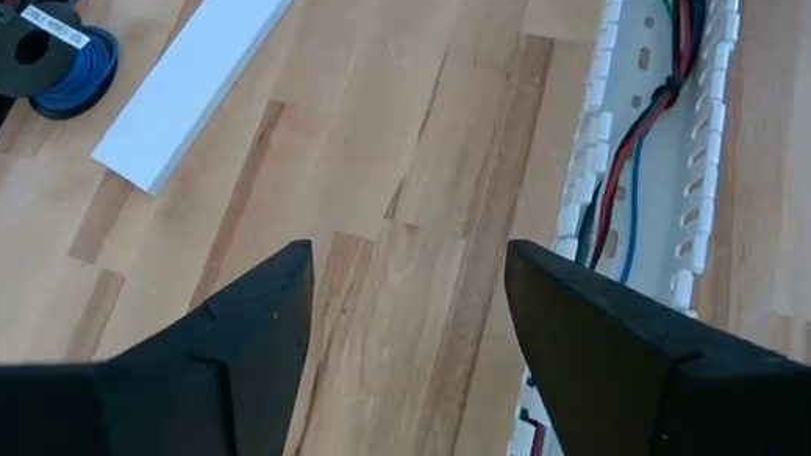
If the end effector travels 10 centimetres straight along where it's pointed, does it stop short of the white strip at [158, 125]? Yes.
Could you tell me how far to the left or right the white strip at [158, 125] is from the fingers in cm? Left: 14.0 centimetres.
